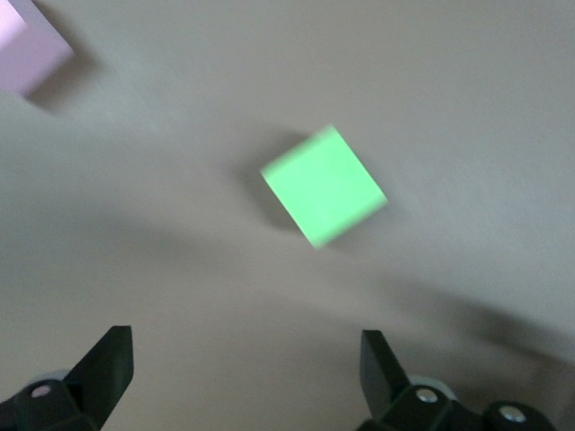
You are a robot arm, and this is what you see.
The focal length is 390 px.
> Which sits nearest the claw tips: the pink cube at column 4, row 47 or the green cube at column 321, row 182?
The green cube.
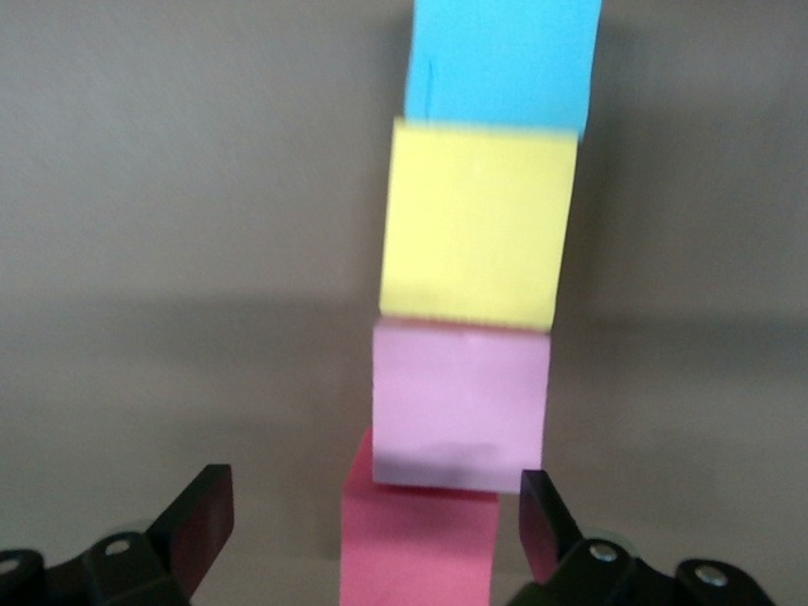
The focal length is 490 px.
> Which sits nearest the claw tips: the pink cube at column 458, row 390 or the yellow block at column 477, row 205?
The pink cube.
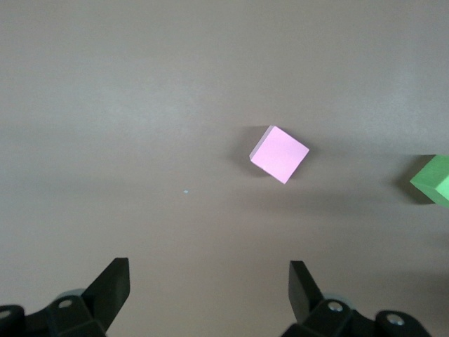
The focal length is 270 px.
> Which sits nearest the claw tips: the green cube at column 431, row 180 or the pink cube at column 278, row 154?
The pink cube.
